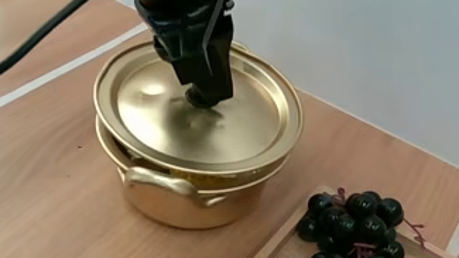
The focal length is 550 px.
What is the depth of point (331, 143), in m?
0.589
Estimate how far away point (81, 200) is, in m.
0.475
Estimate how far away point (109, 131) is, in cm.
43.2
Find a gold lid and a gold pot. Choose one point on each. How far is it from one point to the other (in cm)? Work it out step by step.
Gold lid: at (239, 136), depth ~ 44.6 cm
Gold pot: at (195, 167), depth ~ 40.0 cm
Offset across the image ~ 3.9 cm
Depth offset = 44.6 - 40.0 = 4.6 cm
Straight-line distance = sqrt(offset across the image**2 + depth offset**2) = sqrt(3.9**2 + 4.6**2) = 6.0 cm
